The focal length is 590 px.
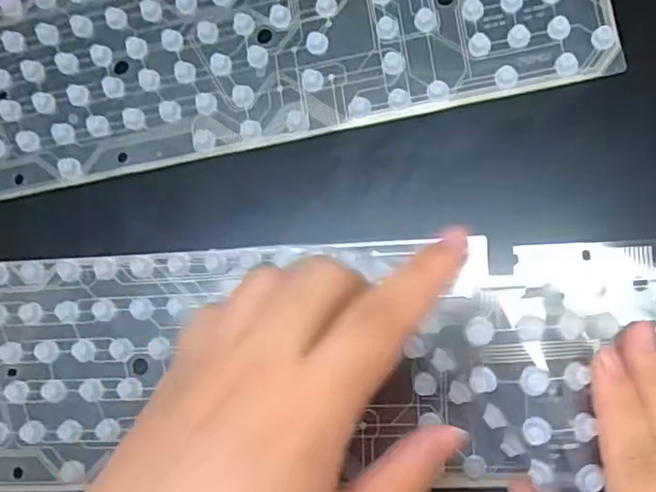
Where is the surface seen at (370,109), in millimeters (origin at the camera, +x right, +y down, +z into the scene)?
(23, -65, 300)

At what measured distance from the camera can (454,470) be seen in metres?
0.24

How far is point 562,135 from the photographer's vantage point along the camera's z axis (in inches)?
10.79

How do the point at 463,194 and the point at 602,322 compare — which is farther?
the point at 463,194

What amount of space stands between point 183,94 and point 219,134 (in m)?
0.03

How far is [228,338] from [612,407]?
135mm

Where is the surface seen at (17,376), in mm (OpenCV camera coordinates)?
(-149, 66, 317)

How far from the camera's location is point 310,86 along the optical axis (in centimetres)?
31.2

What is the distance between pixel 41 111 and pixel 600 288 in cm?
29.7

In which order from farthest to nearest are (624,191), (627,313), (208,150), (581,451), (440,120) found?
(208,150), (440,120), (624,191), (627,313), (581,451)

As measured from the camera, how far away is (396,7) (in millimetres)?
311

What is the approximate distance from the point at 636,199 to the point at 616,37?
0.08m

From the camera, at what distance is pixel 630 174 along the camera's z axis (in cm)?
26.3

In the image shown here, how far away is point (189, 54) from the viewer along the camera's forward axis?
33.8 centimetres

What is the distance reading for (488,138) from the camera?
0.28m

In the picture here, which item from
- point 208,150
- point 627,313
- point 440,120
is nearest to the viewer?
point 627,313

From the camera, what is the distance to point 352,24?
31.6cm

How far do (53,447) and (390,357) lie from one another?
200 mm

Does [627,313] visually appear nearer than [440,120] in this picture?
Yes

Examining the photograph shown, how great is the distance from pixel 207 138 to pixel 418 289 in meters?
0.17

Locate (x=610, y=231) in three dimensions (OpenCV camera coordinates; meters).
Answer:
(0.133, -0.008, 0.264)

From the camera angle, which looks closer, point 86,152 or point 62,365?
point 62,365

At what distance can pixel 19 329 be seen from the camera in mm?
321
